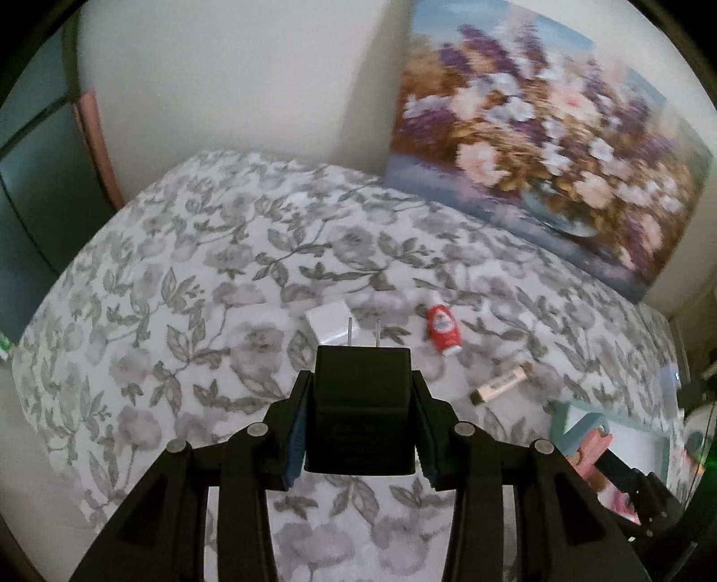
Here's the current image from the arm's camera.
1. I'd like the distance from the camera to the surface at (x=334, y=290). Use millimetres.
317
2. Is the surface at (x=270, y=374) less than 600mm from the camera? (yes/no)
yes
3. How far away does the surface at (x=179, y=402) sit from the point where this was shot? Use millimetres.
226
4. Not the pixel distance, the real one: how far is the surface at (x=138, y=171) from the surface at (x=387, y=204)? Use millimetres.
1004
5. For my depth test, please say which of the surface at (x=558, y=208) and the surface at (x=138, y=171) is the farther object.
surface at (x=138, y=171)
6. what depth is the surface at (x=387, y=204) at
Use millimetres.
422
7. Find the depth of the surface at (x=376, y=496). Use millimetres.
198
